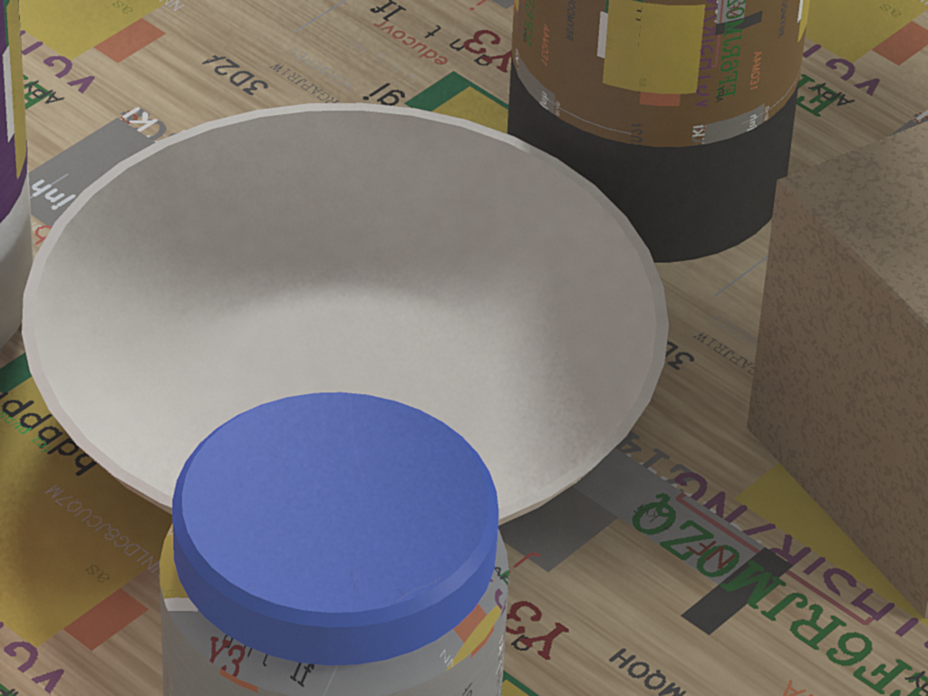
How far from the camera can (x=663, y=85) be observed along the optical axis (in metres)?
0.946

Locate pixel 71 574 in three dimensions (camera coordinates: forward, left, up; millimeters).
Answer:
(900, 94, -54)

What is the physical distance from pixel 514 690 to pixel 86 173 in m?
0.212

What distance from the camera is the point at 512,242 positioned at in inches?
38.14

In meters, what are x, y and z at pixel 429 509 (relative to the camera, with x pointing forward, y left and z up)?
(0.747, 0.007, -0.032)

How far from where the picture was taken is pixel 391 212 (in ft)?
3.211

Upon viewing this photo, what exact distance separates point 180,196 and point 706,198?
0.445 feet

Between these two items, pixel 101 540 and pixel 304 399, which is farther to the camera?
pixel 101 540

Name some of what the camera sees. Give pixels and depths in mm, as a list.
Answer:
- jar (333, 556): 736 mm

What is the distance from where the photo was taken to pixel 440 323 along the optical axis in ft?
3.156

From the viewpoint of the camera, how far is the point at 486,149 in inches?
38.30

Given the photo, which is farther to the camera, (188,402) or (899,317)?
(188,402)

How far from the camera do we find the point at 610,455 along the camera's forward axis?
93.5cm

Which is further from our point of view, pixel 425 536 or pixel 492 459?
pixel 492 459

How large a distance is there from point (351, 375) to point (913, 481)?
0.151 metres

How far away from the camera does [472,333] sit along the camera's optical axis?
960mm

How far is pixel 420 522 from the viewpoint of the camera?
0.744 m

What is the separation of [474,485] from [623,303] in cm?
19.6
